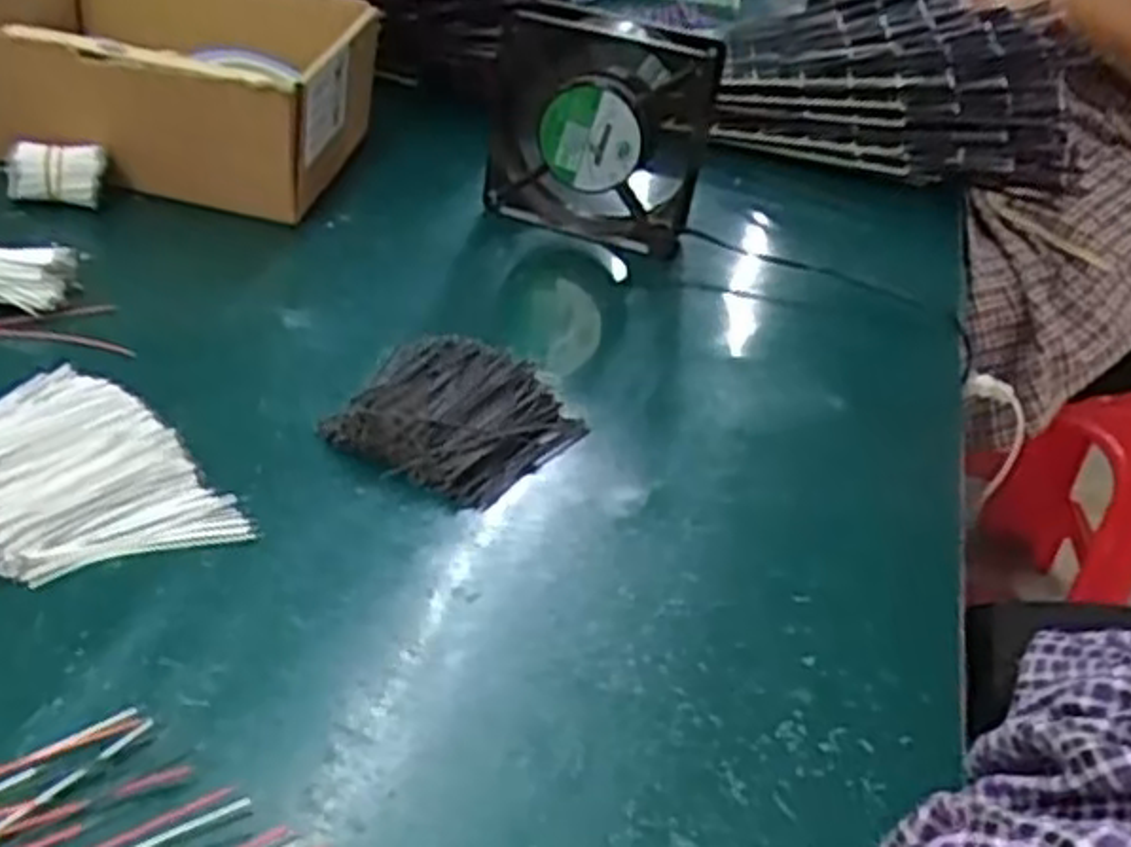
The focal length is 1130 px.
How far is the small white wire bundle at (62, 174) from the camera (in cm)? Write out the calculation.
Endpoints: (4, 164), (104, 175)
Real span ≈ 5.7 cm
Apparent span = sqrt((104 - 4)^2 + (175 - 164)^2) = 101 px
Depth = focal length * real span / apparent span = 1130 * 5.7 / 101 = 63.8 cm
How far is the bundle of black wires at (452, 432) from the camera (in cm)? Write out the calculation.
Endpoints: (319, 423), (587, 434)
Real span ≈ 11.8 cm
Apparent span = sqrt((587 - 319)^2 + (434 - 423)^2) = 268 px
Depth = focal length * real span / apparent span = 1130 * 11.8 / 268 = 49.8 cm
